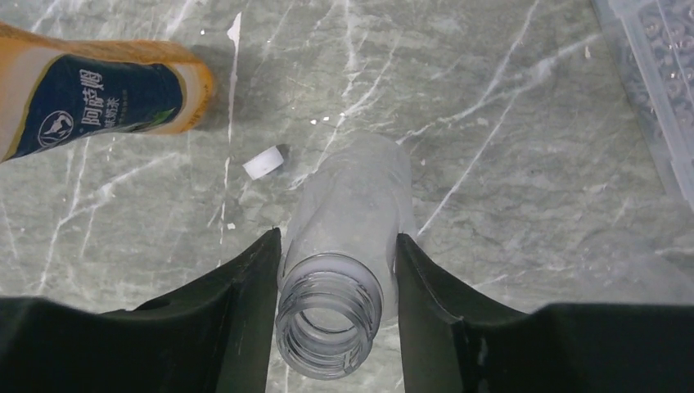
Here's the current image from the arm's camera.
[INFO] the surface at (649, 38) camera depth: 21.7 cm
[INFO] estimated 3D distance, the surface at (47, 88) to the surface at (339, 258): 13.6 cm
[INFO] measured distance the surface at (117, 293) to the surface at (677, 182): 48.8 cm
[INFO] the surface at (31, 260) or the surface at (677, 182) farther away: the surface at (31, 260)
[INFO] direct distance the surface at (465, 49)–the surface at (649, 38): 11.0 cm
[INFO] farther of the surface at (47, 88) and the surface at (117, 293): the surface at (117, 293)
